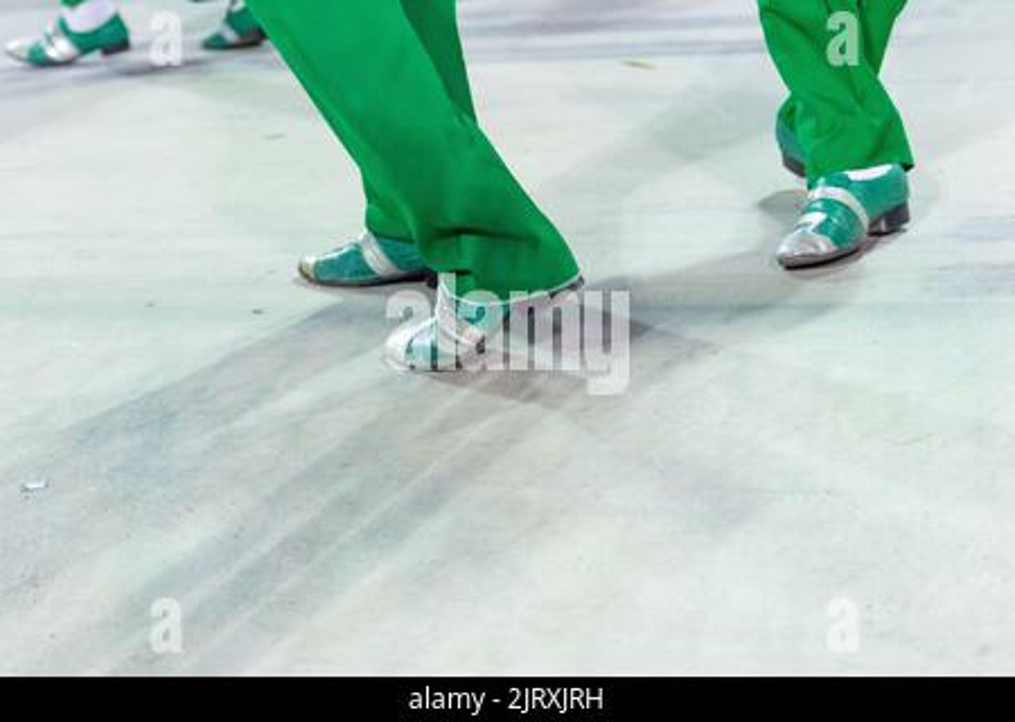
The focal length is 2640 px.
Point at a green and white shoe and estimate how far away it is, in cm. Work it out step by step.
Position in the image: (461, 330)
Edges: (389, 359), (580, 280)
Size in the image = sqrt((580 - 389)^2 + (359 - 280)^2) = 207 px
Real size ≈ 28.0 cm
Depth = focal length * real size / size in the image = 2640 * 28.0 / 207 = 357.1 cm
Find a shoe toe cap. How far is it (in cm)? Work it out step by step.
Position in the image: (806, 249)
Edges: (777, 253), (835, 247)
Size in the image = sqrt((835 - 777)^2 + (253 - 247)^2) = 58 px
Real size ≈ 8.4 cm
Depth = focal length * real size / size in the image = 2640 * 8.4 / 58 = 382.3 cm
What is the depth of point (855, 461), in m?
3.19
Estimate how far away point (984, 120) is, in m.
4.31
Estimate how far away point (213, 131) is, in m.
4.81
